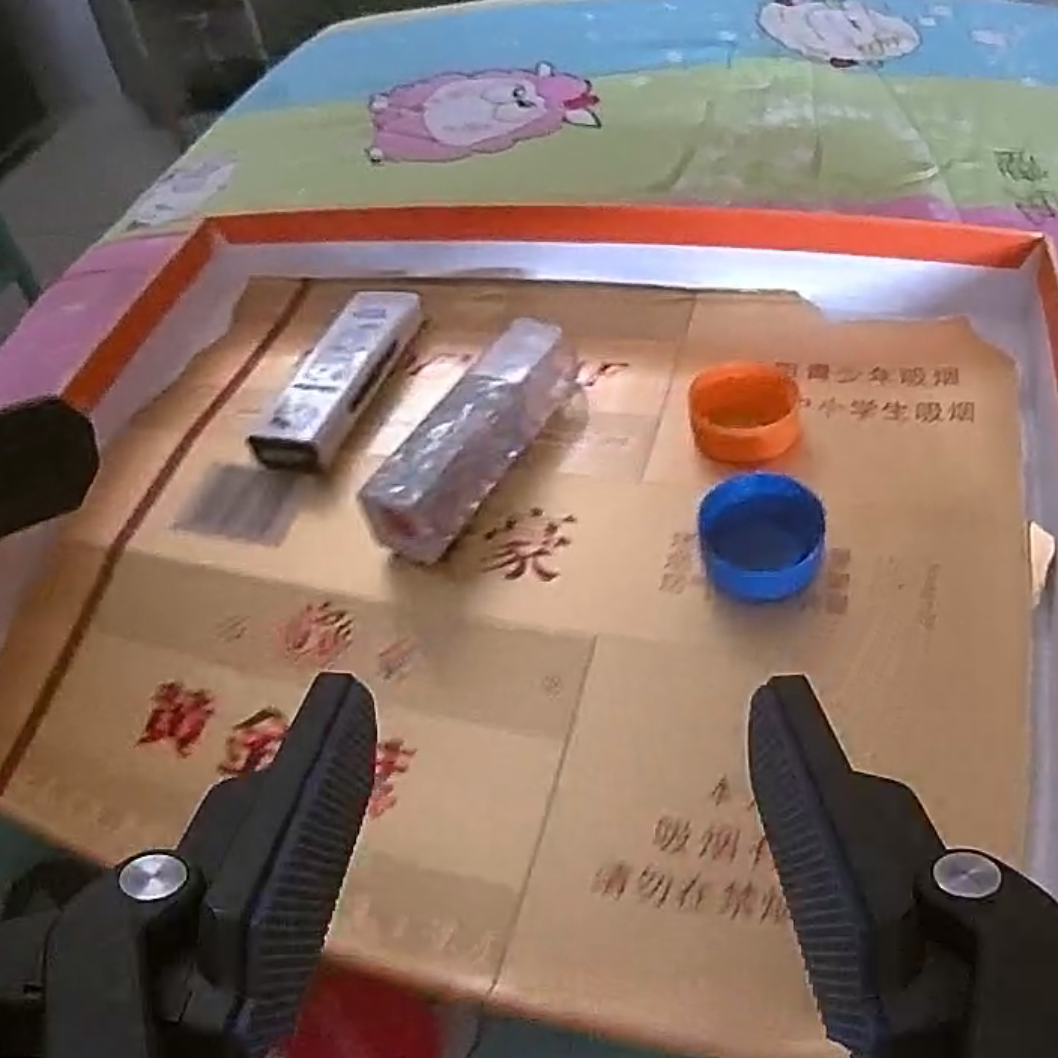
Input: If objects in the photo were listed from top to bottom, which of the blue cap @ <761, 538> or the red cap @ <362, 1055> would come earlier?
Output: the blue cap
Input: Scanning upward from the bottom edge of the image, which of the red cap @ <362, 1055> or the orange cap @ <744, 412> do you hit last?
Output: the orange cap
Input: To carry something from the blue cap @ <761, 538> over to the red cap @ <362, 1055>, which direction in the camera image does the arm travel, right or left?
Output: left
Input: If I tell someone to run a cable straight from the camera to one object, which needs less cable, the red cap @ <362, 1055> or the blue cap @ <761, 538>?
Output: the red cap
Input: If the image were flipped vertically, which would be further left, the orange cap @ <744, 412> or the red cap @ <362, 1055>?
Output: the red cap
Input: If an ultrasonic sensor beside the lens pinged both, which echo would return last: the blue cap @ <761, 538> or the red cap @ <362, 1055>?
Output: the blue cap
